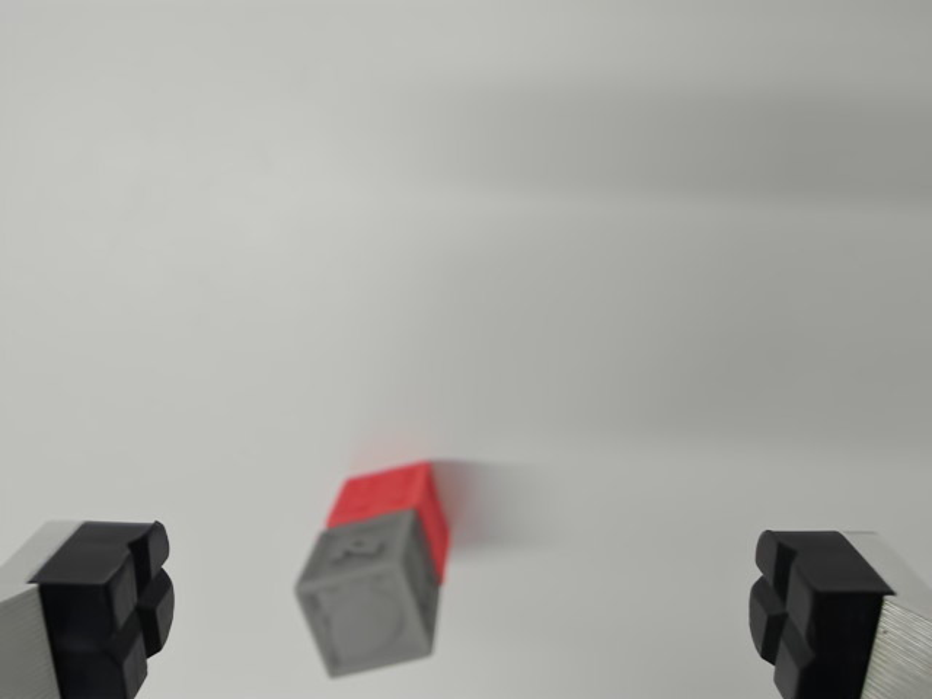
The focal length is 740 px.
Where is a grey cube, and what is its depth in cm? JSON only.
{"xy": [367, 586], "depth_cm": 35.2}
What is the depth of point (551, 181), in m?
0.399
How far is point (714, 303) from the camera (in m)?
0.414
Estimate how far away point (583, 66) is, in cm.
38.3
